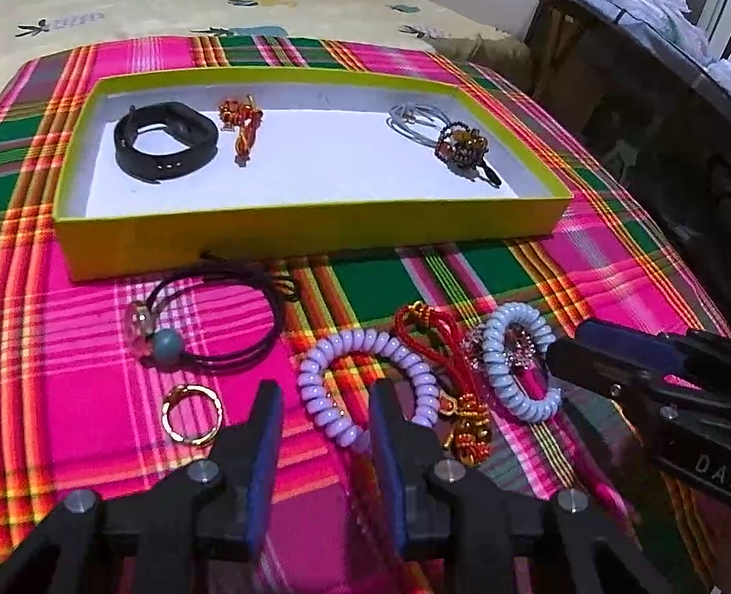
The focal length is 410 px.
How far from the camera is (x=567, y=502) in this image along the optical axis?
70 mm

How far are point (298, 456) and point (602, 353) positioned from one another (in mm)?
125

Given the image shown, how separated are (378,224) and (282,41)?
316mm

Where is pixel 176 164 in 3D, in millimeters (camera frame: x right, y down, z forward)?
(-96, -68, 188)

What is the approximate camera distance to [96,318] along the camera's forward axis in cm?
13.6

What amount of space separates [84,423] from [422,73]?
17.33 inches

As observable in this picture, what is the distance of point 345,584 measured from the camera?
0.10 m

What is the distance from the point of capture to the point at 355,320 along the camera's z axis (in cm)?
17.2

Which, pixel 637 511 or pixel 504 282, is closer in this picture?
pixel 637 511

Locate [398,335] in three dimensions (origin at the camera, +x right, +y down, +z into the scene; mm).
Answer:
(13, 15, 163)

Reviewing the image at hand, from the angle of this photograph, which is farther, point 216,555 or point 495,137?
point 495,137

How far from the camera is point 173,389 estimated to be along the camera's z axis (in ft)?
0.42

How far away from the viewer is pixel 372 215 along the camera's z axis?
176 millimetres

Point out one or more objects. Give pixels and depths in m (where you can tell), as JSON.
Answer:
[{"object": "pale blue spiral bracelet", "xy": [521, 362]}, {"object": "dark cluttered table", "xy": [665, 46]}, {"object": "red knotted cord", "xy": [437, 362]}, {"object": "white coil", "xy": [417, 120], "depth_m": 0.304}, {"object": "small red knot charm", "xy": [241, 123], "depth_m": 0.240}, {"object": "yellow-green tray", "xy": [310, 227], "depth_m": 0.169}]

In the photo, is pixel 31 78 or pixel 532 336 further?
pixel 31 78

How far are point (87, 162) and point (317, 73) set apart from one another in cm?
16.8

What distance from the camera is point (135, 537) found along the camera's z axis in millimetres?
60

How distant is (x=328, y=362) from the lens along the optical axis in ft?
0.49
